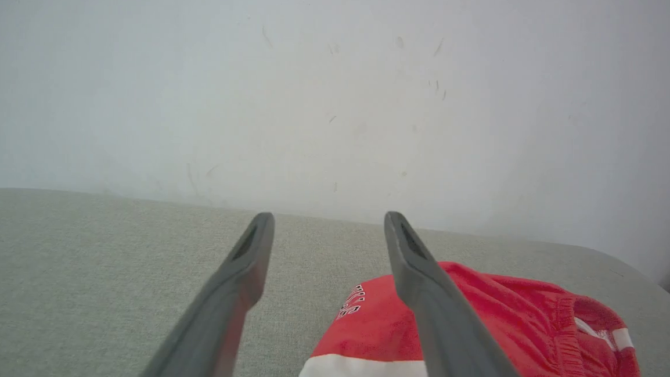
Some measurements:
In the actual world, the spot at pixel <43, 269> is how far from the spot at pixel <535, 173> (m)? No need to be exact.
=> Around 0.74 m.
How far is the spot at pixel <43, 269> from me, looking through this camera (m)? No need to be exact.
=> Close to 0.25 m.
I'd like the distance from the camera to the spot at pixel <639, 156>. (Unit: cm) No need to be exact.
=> Close to 56 cm.
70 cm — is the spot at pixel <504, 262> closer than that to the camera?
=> Yep
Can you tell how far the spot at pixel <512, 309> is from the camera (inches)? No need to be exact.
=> 10 in.
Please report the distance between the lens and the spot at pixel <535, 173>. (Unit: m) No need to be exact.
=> 0.56 m, roughly.
